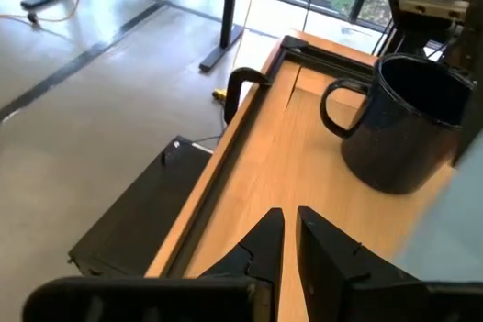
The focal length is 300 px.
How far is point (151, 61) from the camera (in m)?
2.002
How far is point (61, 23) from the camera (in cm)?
208.1
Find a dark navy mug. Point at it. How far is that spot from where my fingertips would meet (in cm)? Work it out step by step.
Where the fingertips would meet: pixel (290, 220), depth ~ 11.0 cm
Dark navy mug: pixel (401, 136), depth ~ 22.8 cm
Ahead = object depth - fingertip depth = 22.8 - 11.0 = 11.8 cm
Right of the fingertips ~ 9.7 cm
Down from the fingertips ~ -4.4 cm
Total distance = sqrt(ahead**2 + right**2 + down**2) = sqrt(11.8**2 + 9.7**2 + (-4.4)**2) = 15.9 cm
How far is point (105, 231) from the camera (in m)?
0.692
